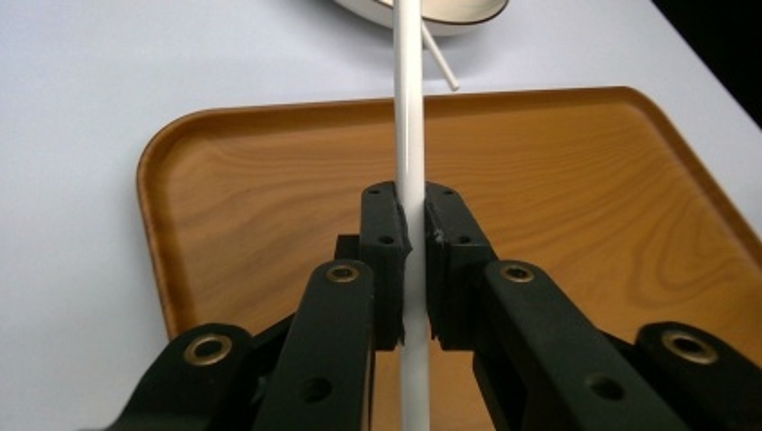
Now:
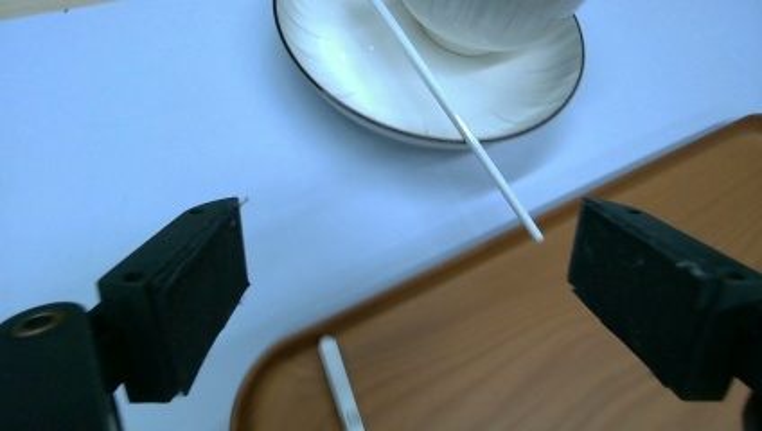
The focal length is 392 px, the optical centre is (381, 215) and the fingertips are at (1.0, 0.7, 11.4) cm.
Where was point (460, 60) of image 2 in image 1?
out of view
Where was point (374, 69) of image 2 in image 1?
out of view
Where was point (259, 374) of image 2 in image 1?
[174, 134]
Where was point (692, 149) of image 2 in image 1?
[582, 96]
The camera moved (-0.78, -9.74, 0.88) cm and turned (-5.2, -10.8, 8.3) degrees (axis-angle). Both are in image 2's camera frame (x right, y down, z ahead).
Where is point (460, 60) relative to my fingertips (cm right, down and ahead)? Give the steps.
In image 1: out of view, so can't triangulate
Depth ≈ 24.1 cm
Right of the camera ≈ 4.9 cm
Down from the camera ≈ -9.7 cm
Offset = (right, down, depth) - fingertips = (4.9, -9.7, 24.1) - (1.0, 0.7, 11.4) = (3.9, -10.4, 12.7) cm
Between the fingers? no
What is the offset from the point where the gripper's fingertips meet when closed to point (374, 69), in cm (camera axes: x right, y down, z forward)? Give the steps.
In image 1: out of view, so can't triangulate
Depth ≈ 22.9 cm
Right of the camera = (x - centre x) * depth / focal length = (374 - 381) * 22.9 / 392 = -0.4 cm
Down from the camera = (y - centre y) * depth / focal length = (69 - 215) * 22.9 / 392 = -8.5 cm
Offset = (right, down, depth) - fingertips = (-0.4, -8.5, 22.9) - (1.0, 0.7, 11.4) = (-1.4, -9.2, 11.5) cm
Between the fingers? no
